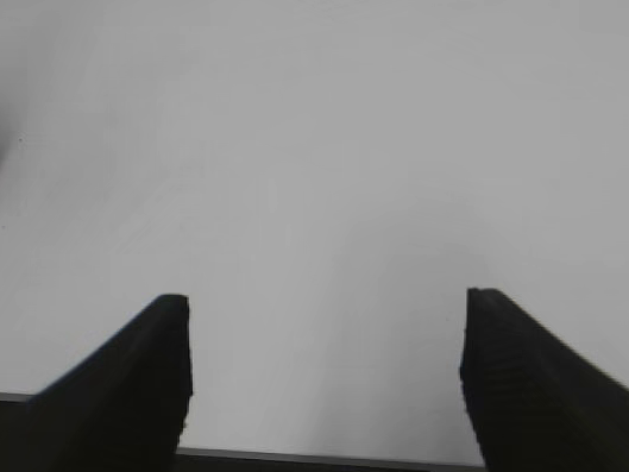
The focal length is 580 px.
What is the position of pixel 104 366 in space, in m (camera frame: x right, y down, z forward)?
(-0.031, 0.020, 0.090)

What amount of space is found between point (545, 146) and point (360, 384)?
0.239 metres

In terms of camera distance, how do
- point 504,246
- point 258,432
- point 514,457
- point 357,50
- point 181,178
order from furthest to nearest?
point 357,50
point 181,178
point 504,246
point 258,432
point 514,457

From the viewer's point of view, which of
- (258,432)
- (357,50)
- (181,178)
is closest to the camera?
(258,432)

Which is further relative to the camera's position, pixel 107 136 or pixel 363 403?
pixel 107 136

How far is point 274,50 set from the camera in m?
0.523

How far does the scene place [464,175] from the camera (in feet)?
1.437

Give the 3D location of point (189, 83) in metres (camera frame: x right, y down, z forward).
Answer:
(-0.107, -0.131, 0.504)

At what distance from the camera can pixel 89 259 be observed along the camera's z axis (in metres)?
0.413

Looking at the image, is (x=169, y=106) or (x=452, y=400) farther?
(x=169, y=106)

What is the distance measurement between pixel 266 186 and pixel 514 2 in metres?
0.310

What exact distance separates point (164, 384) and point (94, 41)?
510mm

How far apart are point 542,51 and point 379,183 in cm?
20.9

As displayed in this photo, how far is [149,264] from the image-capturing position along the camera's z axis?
408mm

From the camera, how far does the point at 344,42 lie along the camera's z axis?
52.5 cm

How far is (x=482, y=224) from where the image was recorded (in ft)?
1.358

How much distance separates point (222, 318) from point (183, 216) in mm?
88

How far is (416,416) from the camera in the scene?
344mm

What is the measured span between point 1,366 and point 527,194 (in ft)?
1.217

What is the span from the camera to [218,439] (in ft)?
1.128

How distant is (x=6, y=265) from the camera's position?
1.356ft

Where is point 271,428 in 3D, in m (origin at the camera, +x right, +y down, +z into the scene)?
(-0.025, 0.112, 0.345)
